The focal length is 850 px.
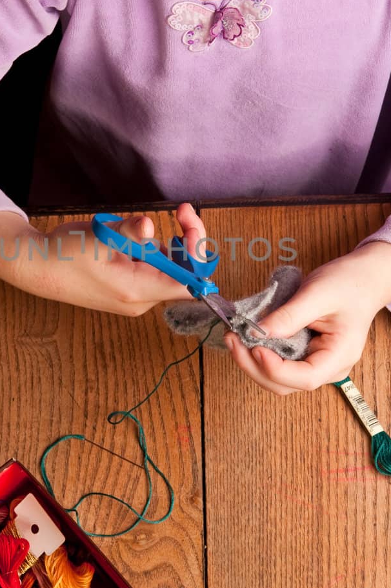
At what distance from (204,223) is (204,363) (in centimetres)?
13

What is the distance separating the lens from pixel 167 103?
86cm

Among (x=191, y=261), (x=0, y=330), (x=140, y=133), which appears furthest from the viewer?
(x=140, y=133)

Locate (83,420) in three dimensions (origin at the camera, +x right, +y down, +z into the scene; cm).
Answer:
(-10, 11, 74)

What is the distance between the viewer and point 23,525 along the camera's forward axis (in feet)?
2.26

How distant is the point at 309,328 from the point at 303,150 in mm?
292

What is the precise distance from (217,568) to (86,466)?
0.14 meters

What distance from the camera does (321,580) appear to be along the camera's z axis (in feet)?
2.29

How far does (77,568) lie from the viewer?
685mm

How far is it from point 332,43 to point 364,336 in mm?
303

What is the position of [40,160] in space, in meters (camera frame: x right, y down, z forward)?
(-0.20, -0.17, 1.08)

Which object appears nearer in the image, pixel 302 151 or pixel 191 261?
pixel 191 261

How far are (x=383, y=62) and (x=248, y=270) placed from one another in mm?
272

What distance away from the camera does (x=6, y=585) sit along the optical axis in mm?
670

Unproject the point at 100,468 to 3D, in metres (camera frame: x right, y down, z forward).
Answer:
(-0.08, 0.15, 0.73)

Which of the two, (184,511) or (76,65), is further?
(76,65)

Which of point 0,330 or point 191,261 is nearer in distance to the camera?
point 191,261

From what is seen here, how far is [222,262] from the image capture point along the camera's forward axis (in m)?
0.76

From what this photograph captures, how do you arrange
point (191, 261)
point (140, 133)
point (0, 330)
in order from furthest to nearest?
point (140, 133), point (0, 330), point (191, 261)

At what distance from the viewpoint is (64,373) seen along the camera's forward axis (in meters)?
0.75

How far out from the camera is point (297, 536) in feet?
2.32

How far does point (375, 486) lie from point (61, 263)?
32 centimetres

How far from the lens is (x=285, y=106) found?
2.88ft
